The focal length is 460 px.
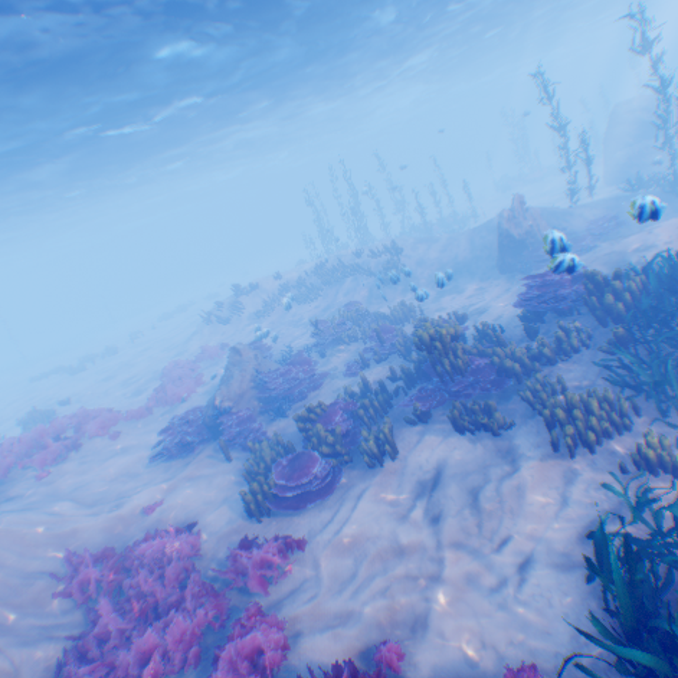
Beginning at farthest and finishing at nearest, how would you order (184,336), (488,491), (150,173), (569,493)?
(150,173), (184,336), (488,491), (569,493)

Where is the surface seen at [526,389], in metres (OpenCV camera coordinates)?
(4.00, 1.06, 9.90)

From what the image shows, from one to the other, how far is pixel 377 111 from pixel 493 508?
55035 mm

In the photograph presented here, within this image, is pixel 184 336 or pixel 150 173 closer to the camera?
pixel 184 336

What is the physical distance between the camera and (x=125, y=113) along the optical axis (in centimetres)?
2236

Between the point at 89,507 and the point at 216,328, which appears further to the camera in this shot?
the point at 216,328

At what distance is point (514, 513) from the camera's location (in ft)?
24.8

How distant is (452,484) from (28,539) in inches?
344

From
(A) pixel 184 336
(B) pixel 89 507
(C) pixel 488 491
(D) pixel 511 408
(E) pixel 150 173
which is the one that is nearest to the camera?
(C) pixel 488 491

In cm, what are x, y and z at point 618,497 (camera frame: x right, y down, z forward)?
(425, 240, 709)

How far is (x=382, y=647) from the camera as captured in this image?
238 inches

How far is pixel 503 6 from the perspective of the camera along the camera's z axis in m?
28.5

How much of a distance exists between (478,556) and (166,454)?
1053 cm

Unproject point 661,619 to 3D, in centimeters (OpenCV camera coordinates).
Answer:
(335, 291, 488)

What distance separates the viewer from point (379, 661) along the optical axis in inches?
240

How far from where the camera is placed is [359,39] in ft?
80.2

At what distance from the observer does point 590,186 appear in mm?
21294

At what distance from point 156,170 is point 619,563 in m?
42.7

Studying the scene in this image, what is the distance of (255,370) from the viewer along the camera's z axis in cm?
1569

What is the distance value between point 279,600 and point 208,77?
22.5 m

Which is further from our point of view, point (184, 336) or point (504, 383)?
point (184, 336)

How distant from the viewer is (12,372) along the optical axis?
5007 cm

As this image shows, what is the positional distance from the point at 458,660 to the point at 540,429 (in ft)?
14.6
